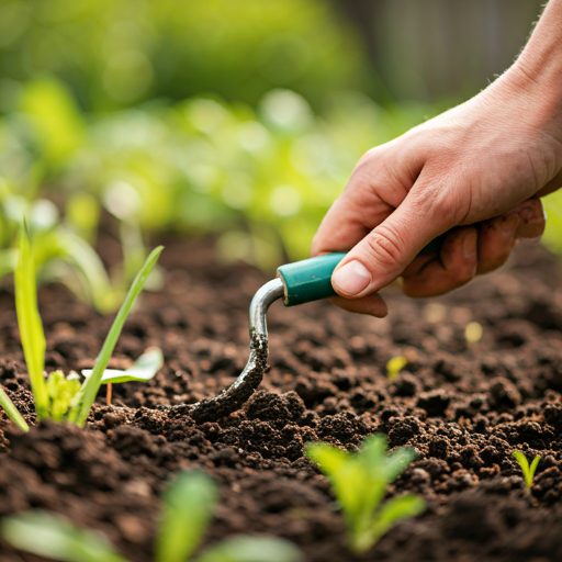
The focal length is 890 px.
Prompt: What distance is the small sprout seen at (367, 487) from the camera at, in cm? Digits only.
Response: 39.2

Prompt: In this picture, how far from the camera is the garden tool seen at (291, 293), in cm? Digits only.
Response: 52.2

Prompt: Does the teal tool handle seen at (321, 276) lie beyond 100 cm of the camera? Answer yes or no.
Response: No.

Prompt: Give the depth of the spot at (437, 186) relative to the camera. [cm] Digits only.
Response: 52.8

Prompt: How far does the metal tool shaft seen at (253, 364) lie from the point of view of this shot, in cm? Digits only.
Response: 51.7

Prompt: In this picture, how far from the camera is the green leaf seen at (30, 324), in cm? Digits only.
Response: 44.5

Prompt: If I'm looking through this camera, how far away is the spot at (498, 172), in cm? Digits only.
Response: 53.0

Prompt: how about the spot at (503, 166), is it farther than 33 cm from the camera
Answer yes or no.
Response: Yes.

